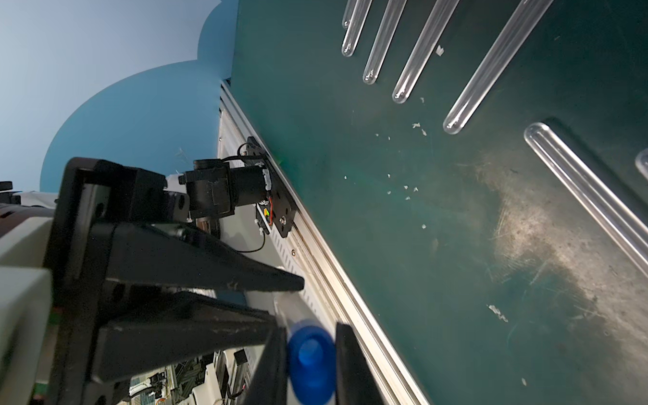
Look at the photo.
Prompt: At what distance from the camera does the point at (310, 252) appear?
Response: About 0.472 meters.

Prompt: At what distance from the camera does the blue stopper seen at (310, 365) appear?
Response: About 0.085 meters.

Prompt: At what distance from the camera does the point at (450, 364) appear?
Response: About 0.299 meters.

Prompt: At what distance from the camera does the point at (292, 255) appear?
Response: About 0.523 meters.

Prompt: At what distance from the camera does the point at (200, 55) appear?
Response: About 0.647 meters.

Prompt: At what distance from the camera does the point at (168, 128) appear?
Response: About 0.728 meters.

